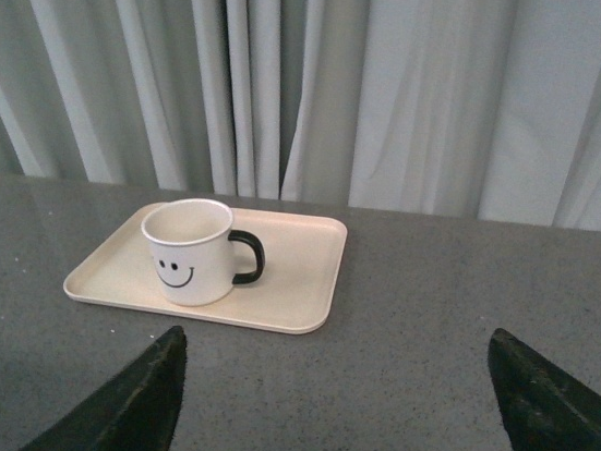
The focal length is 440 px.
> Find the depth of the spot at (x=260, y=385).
38.6 centimetres
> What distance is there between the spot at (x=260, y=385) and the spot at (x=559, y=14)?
50.0 centimetres
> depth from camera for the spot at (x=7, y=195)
72.6 centimetres
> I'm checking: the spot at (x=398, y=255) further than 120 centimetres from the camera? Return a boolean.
False
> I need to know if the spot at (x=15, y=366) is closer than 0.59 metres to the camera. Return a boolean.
True
